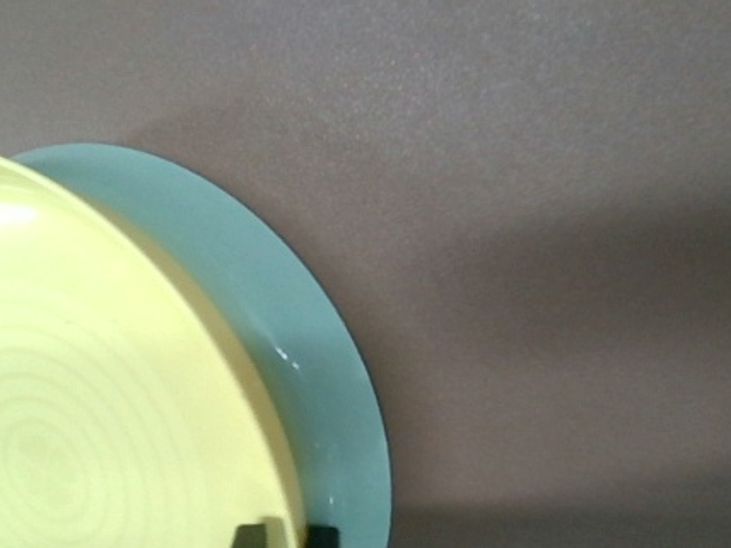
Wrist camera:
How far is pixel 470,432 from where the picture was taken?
approximately 16 cm
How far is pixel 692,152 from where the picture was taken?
approximately 13 cm
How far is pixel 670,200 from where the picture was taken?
approximately 14 cm
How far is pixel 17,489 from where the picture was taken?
approximately 20 cm
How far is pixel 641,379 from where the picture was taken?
approximately 14 cm
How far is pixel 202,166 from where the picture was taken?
approximately 17 cm
